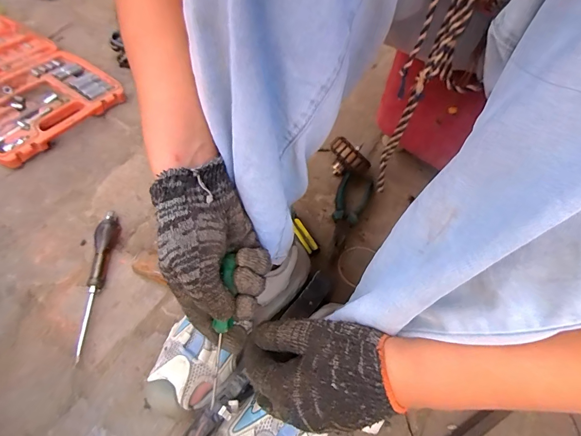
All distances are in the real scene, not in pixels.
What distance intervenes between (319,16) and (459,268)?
0.165m

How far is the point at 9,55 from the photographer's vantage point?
2.291ft

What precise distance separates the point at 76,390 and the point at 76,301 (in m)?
0.110

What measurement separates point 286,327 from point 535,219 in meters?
0.192

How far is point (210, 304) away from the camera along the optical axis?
0.269 meters

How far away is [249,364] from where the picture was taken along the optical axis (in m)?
0.284

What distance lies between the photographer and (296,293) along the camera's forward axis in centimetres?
47.5

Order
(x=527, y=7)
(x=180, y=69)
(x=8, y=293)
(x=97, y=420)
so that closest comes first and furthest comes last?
(x=527, y=7) → (x=180, y=69) → (x=97, y=420) → (x=8, y=293)

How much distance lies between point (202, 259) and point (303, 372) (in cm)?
10.8

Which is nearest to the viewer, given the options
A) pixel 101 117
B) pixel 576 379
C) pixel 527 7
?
pixel 527 7

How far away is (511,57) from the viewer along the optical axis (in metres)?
0.183

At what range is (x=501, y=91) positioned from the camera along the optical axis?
0.616 feet

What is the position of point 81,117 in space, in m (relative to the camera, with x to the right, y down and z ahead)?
(-0.381, -0.184, 0.638)

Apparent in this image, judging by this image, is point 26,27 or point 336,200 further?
point 26,27

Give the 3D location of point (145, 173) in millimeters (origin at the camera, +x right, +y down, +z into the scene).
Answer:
(-245, -75, 591)

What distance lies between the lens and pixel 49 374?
418mm

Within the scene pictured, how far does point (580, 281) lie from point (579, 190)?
0.053m

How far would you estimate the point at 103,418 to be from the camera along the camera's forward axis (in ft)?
1.303

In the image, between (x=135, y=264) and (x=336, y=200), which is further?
(x=336, y=200)

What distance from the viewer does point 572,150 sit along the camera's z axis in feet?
0.454

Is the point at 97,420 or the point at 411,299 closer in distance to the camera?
the point at 411,299

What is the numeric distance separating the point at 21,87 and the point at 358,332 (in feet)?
2.466

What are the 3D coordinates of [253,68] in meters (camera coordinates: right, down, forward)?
(-0.023, -0.091, 0.212)
